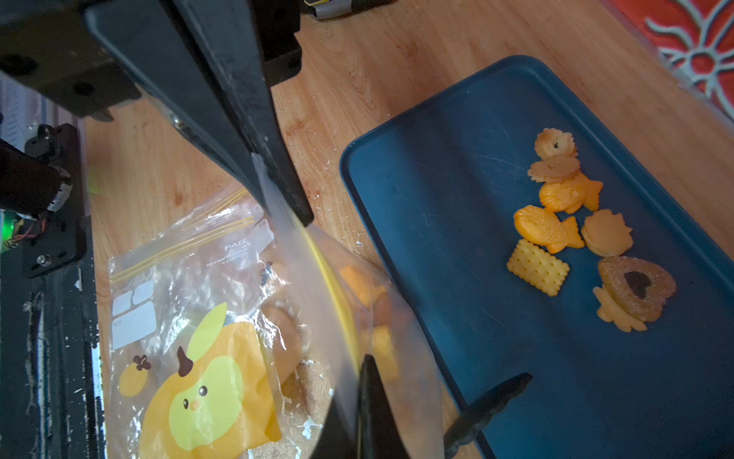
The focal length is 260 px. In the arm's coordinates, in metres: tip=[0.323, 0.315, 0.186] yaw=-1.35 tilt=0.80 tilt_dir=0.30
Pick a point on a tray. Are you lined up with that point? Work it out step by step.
Tray: at (436, 199)
Spot straight below the gripper: (374, 338)
Error right in the picture ≈ 0.070 m
Error up in the picture ≈ 0.132 m
Picture right, in the arm's axes = (cos(yaw), sin(yaw)) = (cos(-1.35), sin(-1.35)) = (0.219, -0.976)
Picture up, in the arm's axes = (-sin(yaw), cos(yaw)) = (0.976, 0.219)
Move = error right × picture right + error up × picture up = 0.070 × (0.219, -0.976) + 0.132 × (0.976, 0.219) = (0.144, -0.039) m
New position = tip + move = (0.323, 0.315) + (0.144, -0.039) = (0.467, 0.276) m
Distance to move = √(0.144² + (-0.039)²) = 0.149 m
Lined up (within 0.02 m)? 0.149 ≥ 0.02, so no
